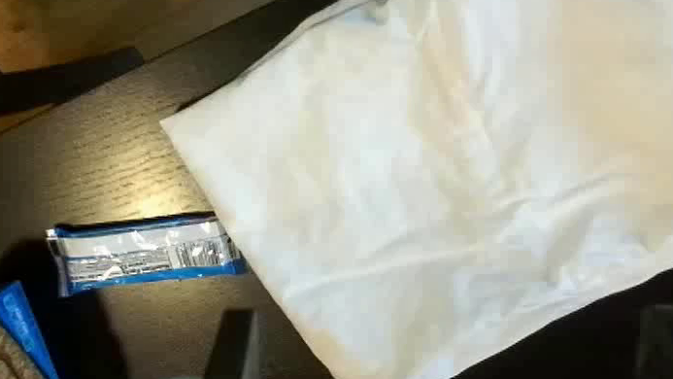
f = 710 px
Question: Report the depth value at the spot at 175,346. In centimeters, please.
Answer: 54.2 centimeters

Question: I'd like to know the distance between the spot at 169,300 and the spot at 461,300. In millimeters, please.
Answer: 218 millimeters

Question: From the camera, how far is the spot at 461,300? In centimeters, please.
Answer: 48.8 centimeters

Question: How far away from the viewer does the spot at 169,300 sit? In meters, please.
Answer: 0.532 meters

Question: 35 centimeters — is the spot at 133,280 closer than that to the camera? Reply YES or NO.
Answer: NO

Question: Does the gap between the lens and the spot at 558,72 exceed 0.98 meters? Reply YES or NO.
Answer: NO

